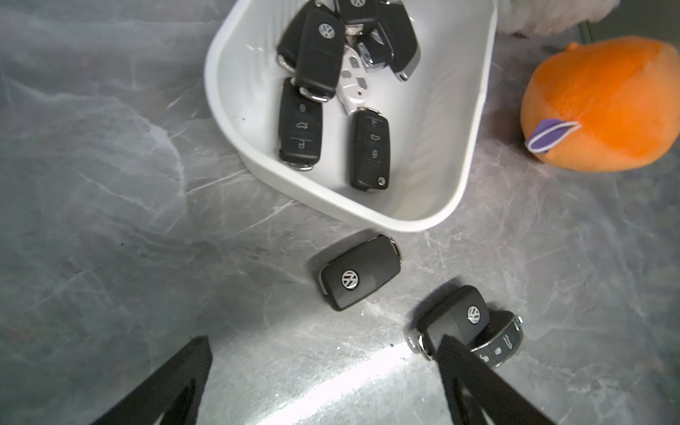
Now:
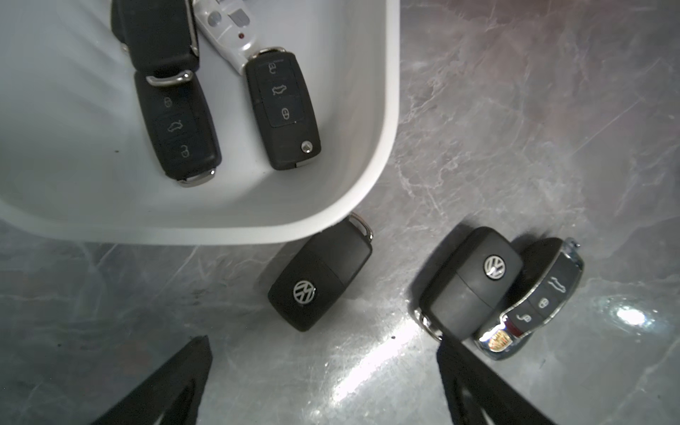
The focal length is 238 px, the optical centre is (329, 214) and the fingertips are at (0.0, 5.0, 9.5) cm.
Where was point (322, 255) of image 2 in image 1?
[367, 259]
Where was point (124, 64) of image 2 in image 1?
[274, 69]
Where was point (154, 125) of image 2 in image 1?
[287, 118]
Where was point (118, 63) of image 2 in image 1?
[270, 67]
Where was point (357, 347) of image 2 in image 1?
[364, 342]
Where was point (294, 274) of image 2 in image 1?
[345, 263]
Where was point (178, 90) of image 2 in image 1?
[312, 104]
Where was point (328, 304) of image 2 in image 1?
[361, 296]
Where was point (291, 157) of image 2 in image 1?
[368, 183]
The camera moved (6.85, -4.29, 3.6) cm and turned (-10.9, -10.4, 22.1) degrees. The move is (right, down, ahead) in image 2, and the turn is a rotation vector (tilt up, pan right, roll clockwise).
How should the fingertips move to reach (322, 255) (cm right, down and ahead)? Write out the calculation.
Same point in image 1: (367, 259)
Lens distortion: small
Corrected for the turn = (367, 259) rotated by (10.9, 10.4, -22.1) degrees = (418, 189)
Shift in x = 418 - 322 = 96 px
Pixels from centre = 418 - 329 = 89 px
Depth = (focal length * move right - pixels from centre * move ahead) / shift = (238 * 6.85 - 89 * 3.6) / 96 = (1630.3 - 320.4) / 96 = 1309.9 / 96 = 13.6 cm
Right of the camera = (x - centre x) * depth / focal length = (322 - 329) * 13.6 / 238 = -0.4 cm
Down from the camera = (y - centre y) * depth / focal length = (255 - 214) * 13.6 / 238 = 2.3 cm
Offset = (right, down, depth) - fingertips = (-0.4, 2.3, 13.6) - (0.0, 5.0, 9.5) = (-0.4, -2.7, 4.1) cm
Would closing now pinch that exact spot? no
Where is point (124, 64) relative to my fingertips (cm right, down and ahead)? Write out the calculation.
Same point in image 1: (274, 69)
Lens distortion: small
Corrected for the turn = (274, 69) rotated by (10.9, 10.4, -22.1) degrees = (250, 36)
Shift in x = 250 - 124 = 126 px
Pixels from centre = 250 - 329 = -79 px
Depth = (focal length * move right - pixels from centre * move ahead) / shift = (238 * 6.85 - (-79) * 3.6) / 126 = (1630.3 - (-284.4)) / 126 = 1914.7 / 126 = 15.2 cm
Right of the camera: about -13.1 cm
Down from the camera: about -9.0 cm
Offset = (right, down, depth) - fingertips = (-13.1, -9.0, 15.2) - (0.0, 5.0, 9.5) = (-13.1, -14.0, 5.7) cm
Would closing now pinch that exact spot? no
